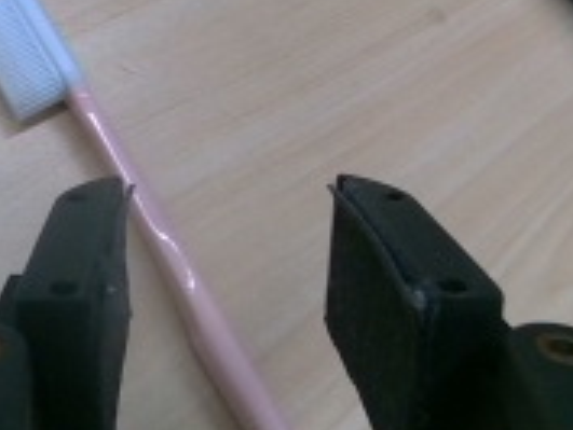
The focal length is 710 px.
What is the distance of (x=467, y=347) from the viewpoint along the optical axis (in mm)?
78

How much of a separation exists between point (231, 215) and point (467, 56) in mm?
96

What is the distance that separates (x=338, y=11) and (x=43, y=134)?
0.091 m

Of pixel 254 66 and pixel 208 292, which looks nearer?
pixel 208 292

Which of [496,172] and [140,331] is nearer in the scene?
[140,331]

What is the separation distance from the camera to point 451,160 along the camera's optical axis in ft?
0.656

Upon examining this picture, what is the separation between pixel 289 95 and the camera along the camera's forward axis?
178 mm

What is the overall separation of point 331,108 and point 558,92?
0.085 m

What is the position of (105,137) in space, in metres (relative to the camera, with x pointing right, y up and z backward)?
(-0.039, 0.017, -0.147)

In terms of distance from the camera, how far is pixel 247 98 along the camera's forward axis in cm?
17.1

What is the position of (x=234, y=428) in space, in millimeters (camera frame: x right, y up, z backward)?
(-11, -45, -149)

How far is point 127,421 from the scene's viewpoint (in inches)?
5.40

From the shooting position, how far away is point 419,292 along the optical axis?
7.8cm

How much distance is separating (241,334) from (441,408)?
8.0 cm

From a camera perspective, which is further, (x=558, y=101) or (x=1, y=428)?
(x=558, y=101)

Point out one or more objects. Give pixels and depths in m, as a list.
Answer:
- toothbrush (157,244): 0.149 m

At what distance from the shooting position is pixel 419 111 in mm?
199

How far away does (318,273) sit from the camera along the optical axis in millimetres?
169
